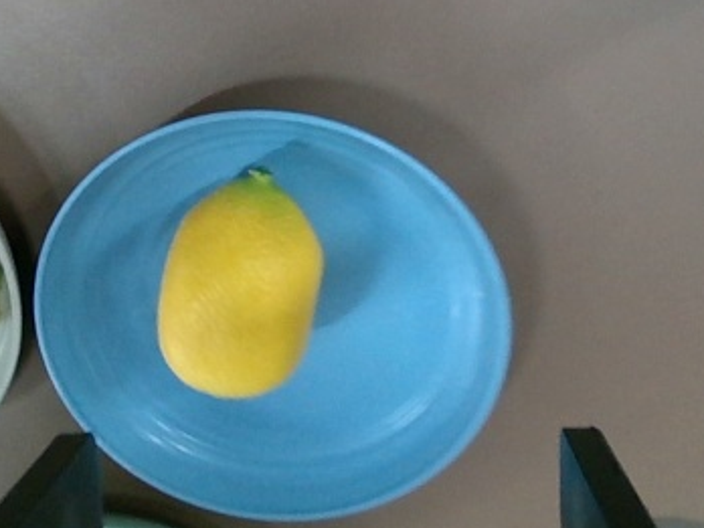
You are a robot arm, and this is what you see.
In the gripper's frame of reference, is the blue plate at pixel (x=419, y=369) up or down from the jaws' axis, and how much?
For the arm to point straight at the blue plate at pixel (x=419, y=369), its up/down shift in the gripper's own frame is 2.3 inches down.

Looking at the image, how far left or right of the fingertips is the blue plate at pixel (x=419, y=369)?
1.1 inches right to line up with the blue plate.

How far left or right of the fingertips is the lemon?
Best guess: 1.6 inches left.

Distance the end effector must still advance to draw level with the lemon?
4.7 inches along the approach axis.

